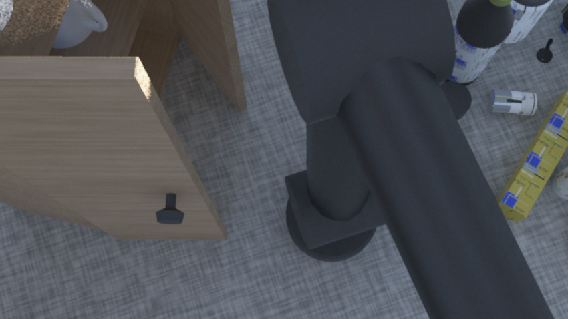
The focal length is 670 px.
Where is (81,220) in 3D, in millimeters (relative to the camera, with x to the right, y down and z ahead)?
(-267, 81, 887)

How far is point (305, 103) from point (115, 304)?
0.58 metres

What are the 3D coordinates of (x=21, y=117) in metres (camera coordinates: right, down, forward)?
(-0.174, -0.028, 0.445)

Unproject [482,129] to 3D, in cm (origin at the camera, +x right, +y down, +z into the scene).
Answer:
(29.2, -4.4, 98.8)

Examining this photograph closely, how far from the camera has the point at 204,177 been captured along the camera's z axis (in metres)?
0.97

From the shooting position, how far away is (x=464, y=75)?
96.7cm

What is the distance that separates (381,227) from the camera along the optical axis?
0.95m

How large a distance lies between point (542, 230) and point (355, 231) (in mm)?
305

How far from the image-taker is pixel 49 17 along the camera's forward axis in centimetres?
60.3

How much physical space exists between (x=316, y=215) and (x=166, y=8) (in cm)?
36.9

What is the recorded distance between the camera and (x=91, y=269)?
3.070 feet

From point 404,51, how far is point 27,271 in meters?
0.70

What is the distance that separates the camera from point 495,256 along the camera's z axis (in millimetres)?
420

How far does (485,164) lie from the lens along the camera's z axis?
3.196 ft

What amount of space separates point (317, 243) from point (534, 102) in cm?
39.7

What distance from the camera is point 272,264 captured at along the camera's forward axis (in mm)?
936

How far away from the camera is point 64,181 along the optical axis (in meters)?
0.62

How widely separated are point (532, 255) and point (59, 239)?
0.67 meters
